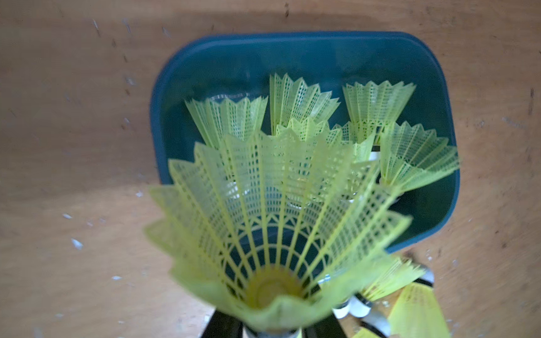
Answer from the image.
Question: From the camera's point of view, is the spot at 113,235 more than 20 in away? Write 1 for yes and 0 for no.
Answer: 0

Question: What's the distance to the spot at 312,310 from the camera position? [inches] Number only.
Answer: 2.7

Question: Taking 12 in as the threshold, is the spot at 396,174 beyond it from the camera? Write 1 for yes and 0 for no.
Answer: 0

